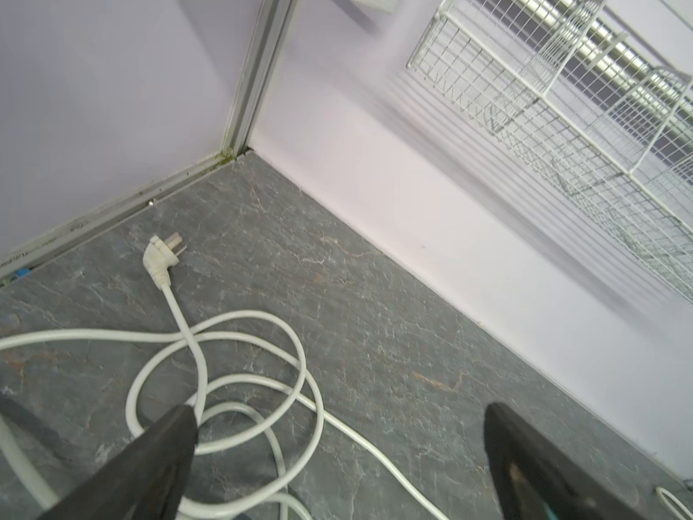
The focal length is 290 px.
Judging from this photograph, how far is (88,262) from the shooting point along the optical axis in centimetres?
27.9

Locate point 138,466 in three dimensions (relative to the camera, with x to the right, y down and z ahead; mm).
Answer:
(-49, 46, 67)

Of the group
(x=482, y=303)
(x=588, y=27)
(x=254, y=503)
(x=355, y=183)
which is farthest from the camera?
(x=482, y=303)

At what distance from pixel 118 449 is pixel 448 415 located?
374 millimetres

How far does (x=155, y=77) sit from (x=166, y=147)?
0.327 ft

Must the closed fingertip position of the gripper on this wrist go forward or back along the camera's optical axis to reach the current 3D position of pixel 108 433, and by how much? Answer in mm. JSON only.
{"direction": "forward", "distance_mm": 124}

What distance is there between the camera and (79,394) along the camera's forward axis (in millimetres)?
223

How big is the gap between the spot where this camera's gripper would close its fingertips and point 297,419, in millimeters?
235

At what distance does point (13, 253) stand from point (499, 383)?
667 mm

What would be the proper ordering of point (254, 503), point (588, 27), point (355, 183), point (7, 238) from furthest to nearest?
point (355, 183)
point (588, 27)
point (7, 238)
point (254, 503)

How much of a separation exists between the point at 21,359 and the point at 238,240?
0.228m

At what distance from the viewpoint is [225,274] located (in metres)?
0.353

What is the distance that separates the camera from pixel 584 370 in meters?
0.604

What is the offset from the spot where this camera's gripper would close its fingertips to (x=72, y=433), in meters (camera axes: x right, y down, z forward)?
(-0.198, 0.071, 0.114)

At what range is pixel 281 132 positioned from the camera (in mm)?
527

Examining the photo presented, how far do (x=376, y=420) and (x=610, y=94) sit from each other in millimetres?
470

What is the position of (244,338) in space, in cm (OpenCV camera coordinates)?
(-11.1, 7.9, 31.5)

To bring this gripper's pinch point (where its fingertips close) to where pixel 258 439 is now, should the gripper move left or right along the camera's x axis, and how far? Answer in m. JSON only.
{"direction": "left", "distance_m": 0.077}

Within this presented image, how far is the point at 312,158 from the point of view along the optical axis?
1.757 ft

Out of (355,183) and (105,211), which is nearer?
(105,211)

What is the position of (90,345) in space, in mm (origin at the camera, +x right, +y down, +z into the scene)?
(-222, 69, 243)

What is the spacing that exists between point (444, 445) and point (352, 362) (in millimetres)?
150

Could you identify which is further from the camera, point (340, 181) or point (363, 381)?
point (340, 181)

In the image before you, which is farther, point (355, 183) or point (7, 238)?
point (355, 183)

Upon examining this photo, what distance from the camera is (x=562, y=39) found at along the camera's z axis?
35.6 centimetres

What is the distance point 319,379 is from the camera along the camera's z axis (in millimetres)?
340

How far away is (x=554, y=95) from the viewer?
0.394 metres
